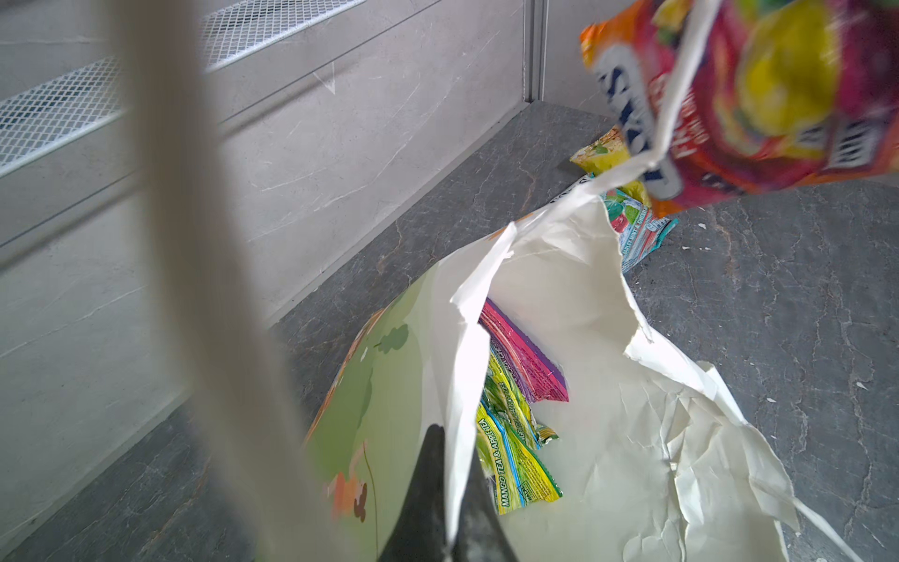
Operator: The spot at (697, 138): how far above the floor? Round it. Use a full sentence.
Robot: The spot at (697, 138) is 24 cm above the floor.
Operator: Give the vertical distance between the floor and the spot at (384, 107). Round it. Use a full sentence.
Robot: The spot at (384, 107) is 14 cm above the floor.
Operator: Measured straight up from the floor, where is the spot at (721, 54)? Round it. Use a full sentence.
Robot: Relative to the floor, the height of the spot at (721, 54) is 27 cm.
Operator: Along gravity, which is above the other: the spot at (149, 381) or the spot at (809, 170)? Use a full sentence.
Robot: Of the spot at (149, 381) and the spot at (809, 170), the spot at (809, 170) is higher.
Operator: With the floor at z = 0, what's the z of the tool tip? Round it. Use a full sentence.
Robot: The tool tip's height over the floor is 25 cm.
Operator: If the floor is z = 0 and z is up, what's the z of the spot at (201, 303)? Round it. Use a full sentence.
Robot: Relative to the floor, the height of the spot at (201, 303) is 7 cm.
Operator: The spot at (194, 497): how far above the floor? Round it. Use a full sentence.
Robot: The spot at (194, 497) is 0 cm above the floor.
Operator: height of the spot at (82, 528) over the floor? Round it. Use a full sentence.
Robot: Measured up from the floor, the spot at (82, 528) is at 0 cm.
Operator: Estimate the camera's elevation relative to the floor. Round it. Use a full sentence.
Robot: The camera is 35 cm above the floor.
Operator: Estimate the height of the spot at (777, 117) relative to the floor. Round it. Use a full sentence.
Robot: Relative to the floor, the height of the spot at (777, 117) is 26 cm.
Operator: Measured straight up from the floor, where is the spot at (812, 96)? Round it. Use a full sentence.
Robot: The spot at (812, 96) is 27 cm above the floor.
